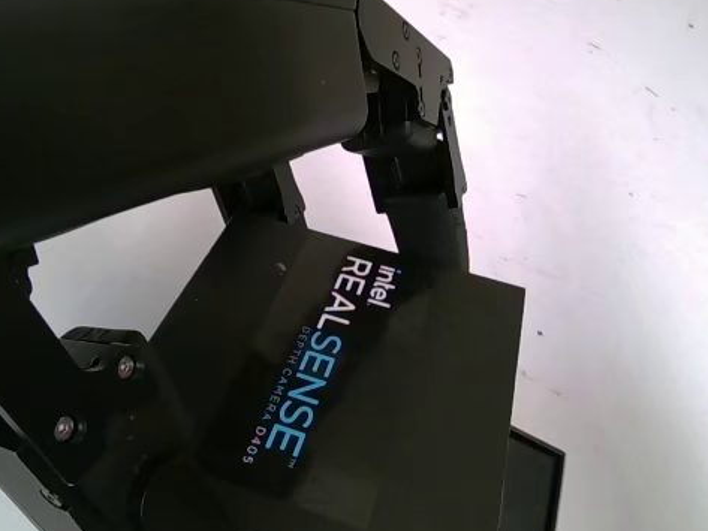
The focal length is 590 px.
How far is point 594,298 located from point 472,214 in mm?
69

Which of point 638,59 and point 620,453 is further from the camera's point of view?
point 638,59

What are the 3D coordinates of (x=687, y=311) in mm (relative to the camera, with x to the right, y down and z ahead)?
(163, 23, 297)

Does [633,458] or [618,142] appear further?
[618,142]

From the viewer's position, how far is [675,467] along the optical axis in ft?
0.828

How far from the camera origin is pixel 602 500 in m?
0.236

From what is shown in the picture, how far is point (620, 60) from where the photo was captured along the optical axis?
397mm

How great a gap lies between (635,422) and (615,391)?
0.048 ft

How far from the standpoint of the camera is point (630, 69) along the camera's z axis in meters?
0.395

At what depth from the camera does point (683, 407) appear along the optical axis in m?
0.268

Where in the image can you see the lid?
[361,401]

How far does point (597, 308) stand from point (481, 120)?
11.9cm

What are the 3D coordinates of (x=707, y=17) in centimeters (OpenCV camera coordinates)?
(26.2, -18.5, 45.0)

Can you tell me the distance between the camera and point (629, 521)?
235mm

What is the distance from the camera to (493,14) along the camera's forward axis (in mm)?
388

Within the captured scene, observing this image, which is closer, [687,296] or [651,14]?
[687,296]

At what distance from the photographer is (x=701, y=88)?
1.313ft

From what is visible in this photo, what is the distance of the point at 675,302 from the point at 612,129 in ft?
0.376
